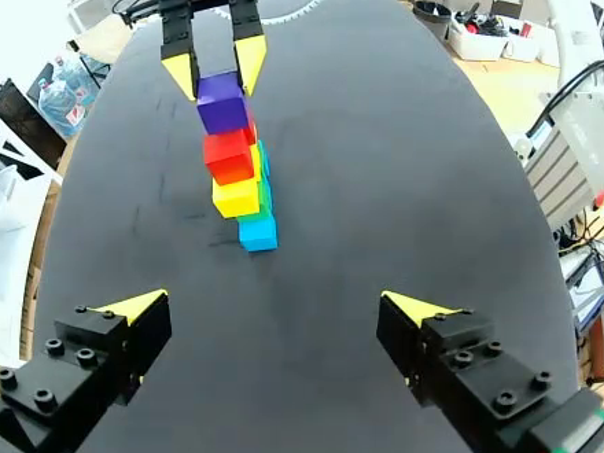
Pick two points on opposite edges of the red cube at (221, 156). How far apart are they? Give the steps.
Real span ≈ 3.4 cm
Edges: (203, 156), (250, 156)
Apparent span = 250 − 203 = 47 px
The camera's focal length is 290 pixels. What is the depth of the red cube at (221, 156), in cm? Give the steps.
Distance = focal length × real span / apparent span = 290 × 3.4 / 47 = 21.0 cm
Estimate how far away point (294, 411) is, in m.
0.199
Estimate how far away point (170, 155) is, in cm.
37.5
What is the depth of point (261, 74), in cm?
43.0
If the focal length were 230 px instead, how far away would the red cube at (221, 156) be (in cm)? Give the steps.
Distance = focal length × real span / apparent span = 230 × 3.4 / 47 = 16.6 cm
